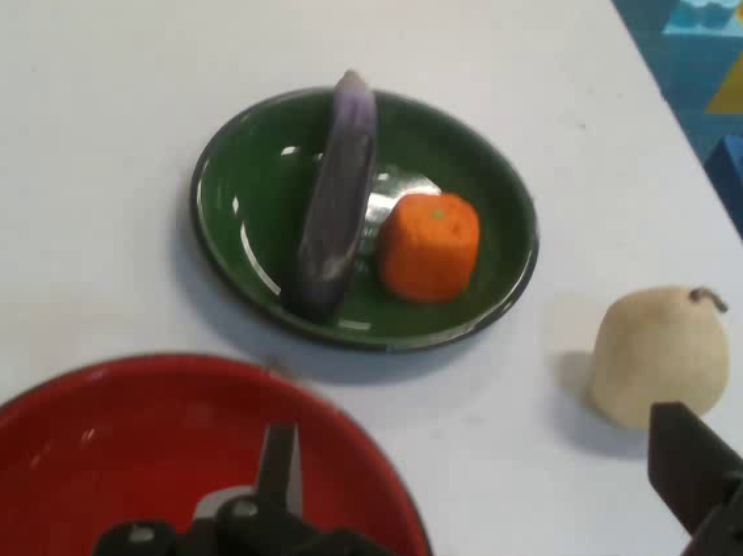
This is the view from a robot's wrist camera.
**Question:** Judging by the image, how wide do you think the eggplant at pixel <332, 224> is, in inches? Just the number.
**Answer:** 1.3

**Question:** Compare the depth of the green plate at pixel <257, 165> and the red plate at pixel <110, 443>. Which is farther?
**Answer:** green plate

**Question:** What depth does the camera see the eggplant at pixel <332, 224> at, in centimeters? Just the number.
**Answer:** 47.7

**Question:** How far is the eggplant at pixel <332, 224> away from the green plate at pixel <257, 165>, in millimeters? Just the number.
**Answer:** 97

